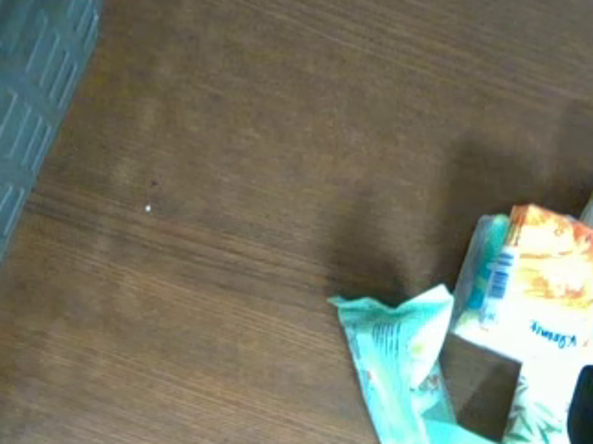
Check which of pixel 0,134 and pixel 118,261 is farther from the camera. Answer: pixel 118,261
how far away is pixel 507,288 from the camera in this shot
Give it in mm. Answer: 325
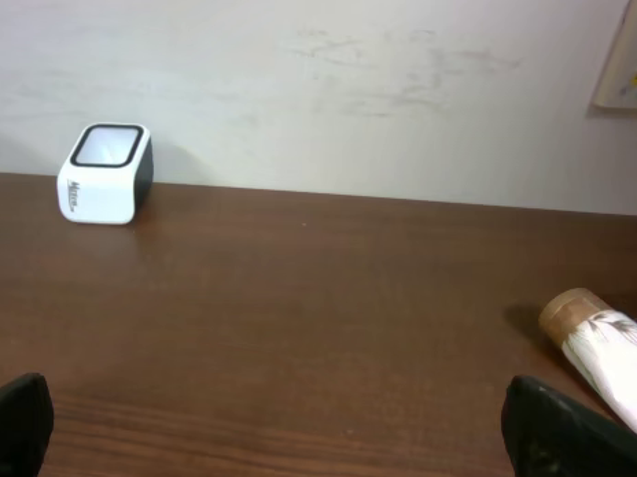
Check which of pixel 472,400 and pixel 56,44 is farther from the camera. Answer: pixel 56,44
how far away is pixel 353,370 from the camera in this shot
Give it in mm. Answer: 343
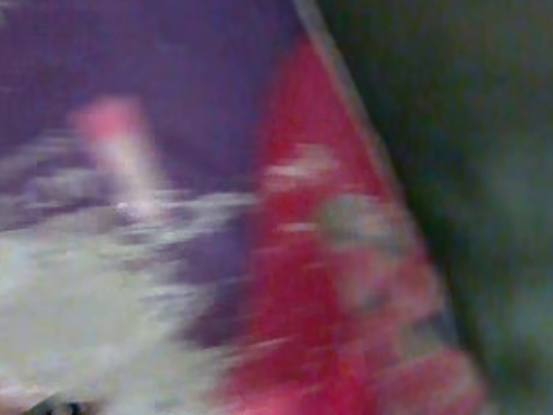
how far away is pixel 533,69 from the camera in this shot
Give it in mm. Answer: 132
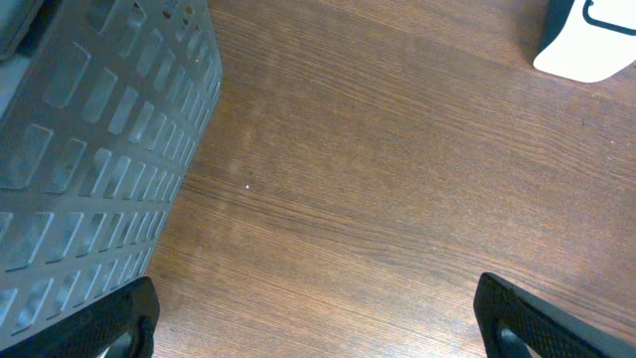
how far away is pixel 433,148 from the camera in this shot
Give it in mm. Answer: 383
